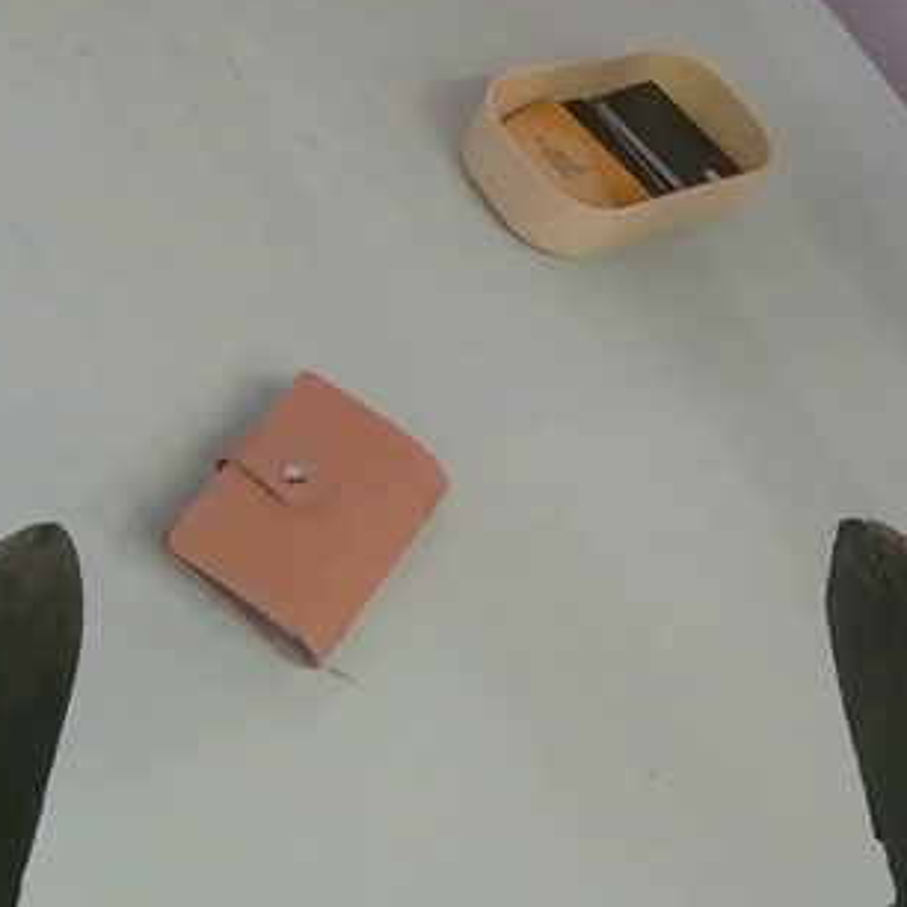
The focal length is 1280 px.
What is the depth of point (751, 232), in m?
0.753
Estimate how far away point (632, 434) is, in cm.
61.8
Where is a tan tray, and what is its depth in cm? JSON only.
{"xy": [567, 226], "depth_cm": 64.6}
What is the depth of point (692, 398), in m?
0.648
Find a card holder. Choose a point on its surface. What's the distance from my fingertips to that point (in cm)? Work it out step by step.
Where the fingertips would meet: pixel (452, 545), depth: about 14.9 cm
Card holder: pixel (288, 537), depth: about 47.6 cm
Ahead = object depth - fingertip depth = 47.6 - 14.9 = 32.7 cm
Right of the fingertips: about -6.5 cm
Down from the fingertips: about 3.6 cm
Distance = sqrt(ahead^2 + right^2 + down^2) = sqrt(32.7^2 + (-6.5)^2 + 3.6^2) = 33.5 cm
